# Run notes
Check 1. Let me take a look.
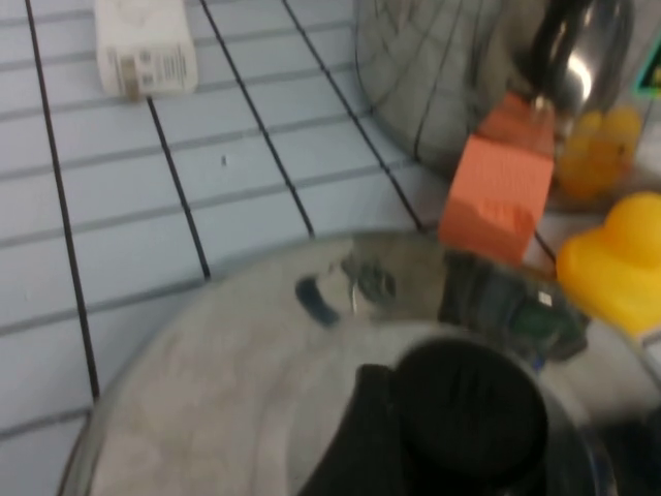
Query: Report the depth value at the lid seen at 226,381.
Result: 20.8 cm.
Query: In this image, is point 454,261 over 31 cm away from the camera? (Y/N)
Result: N.
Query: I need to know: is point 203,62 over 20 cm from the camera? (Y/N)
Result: Y.
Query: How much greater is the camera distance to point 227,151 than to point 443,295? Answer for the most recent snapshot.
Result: 6.6 cm.
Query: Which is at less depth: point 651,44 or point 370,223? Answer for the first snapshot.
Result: Point 651,44.
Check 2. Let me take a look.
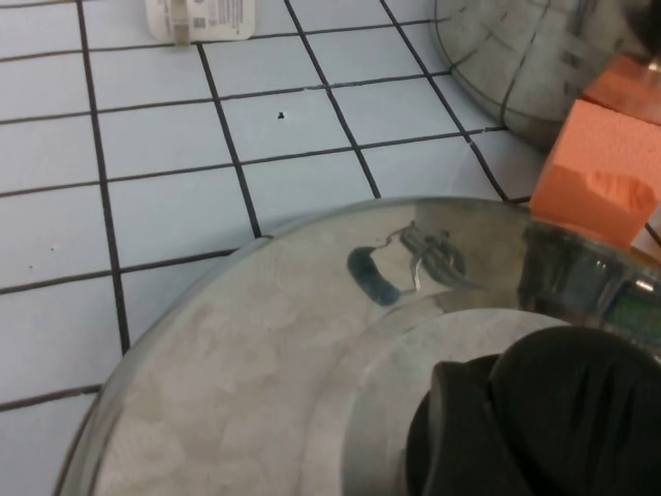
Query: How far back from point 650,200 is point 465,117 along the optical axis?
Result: 7.1 cm.
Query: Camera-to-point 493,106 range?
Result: 26.5 cm.
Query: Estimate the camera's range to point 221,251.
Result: 20.8 cm.
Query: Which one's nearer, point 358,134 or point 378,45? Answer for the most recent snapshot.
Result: Point 358,134.
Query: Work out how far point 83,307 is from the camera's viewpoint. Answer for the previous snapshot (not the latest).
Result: 23.2 cm.
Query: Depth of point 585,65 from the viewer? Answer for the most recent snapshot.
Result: 22.5 cm.
